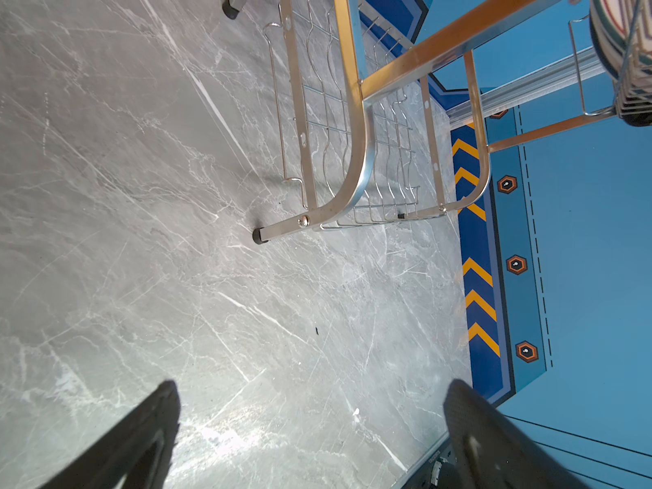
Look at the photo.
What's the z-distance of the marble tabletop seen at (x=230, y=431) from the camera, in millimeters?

247 mm.

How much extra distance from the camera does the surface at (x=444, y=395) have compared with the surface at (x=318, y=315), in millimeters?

240 mm.

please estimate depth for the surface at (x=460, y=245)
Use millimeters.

791 mm.

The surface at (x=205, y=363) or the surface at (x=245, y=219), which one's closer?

The surface at (x=205, y=363).

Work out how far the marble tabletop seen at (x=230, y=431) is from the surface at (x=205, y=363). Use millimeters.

65 mm.

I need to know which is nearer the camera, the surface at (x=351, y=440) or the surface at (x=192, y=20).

The surface at (x=192, y=20).

